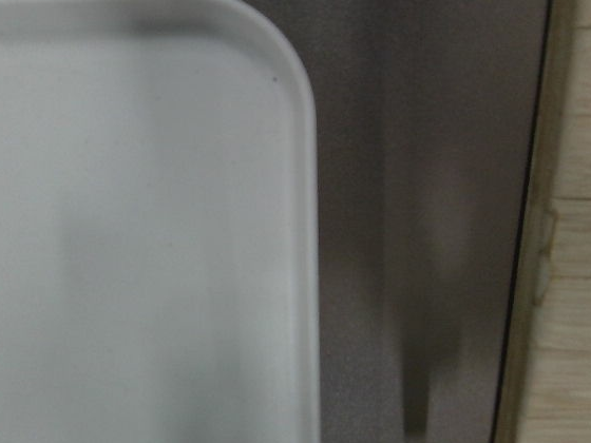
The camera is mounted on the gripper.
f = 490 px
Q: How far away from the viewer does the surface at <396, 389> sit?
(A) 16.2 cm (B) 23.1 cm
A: A
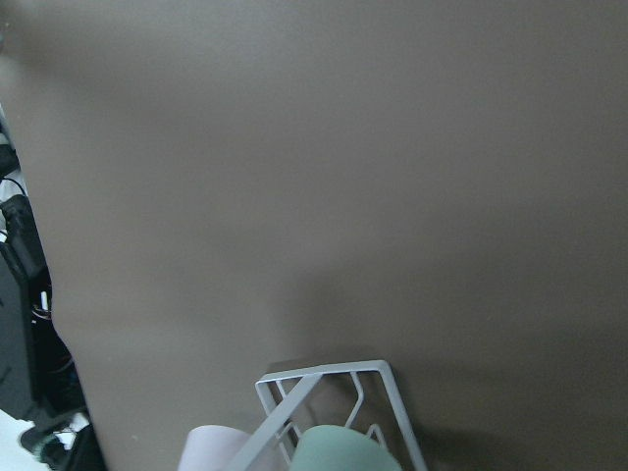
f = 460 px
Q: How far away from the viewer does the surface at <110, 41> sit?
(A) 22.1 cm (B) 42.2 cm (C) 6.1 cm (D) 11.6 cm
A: B
